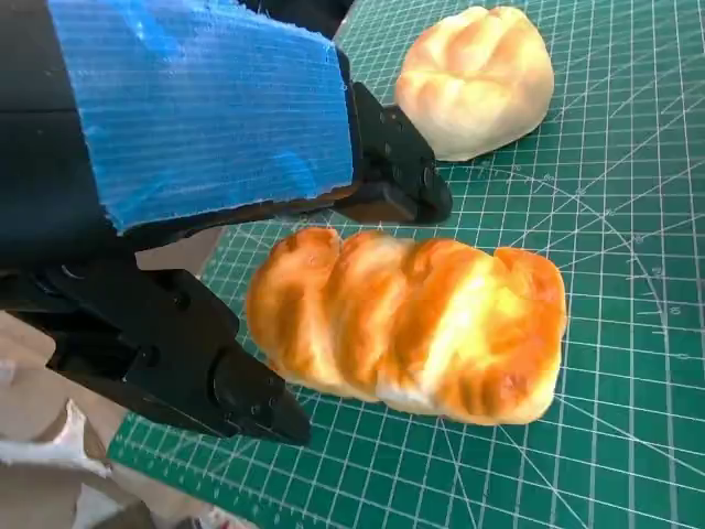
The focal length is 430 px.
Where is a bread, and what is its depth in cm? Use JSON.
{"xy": [434, 325], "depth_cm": 12.4}
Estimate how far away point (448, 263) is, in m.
0.13
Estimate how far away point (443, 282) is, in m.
0.13
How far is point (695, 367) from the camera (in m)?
0.13
